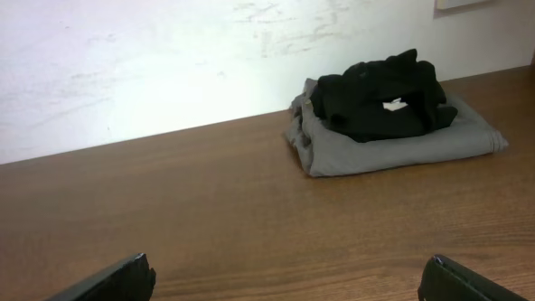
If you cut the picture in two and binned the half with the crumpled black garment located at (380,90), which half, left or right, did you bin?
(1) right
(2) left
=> 1
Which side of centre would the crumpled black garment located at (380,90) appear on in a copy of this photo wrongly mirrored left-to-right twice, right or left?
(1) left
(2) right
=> 2
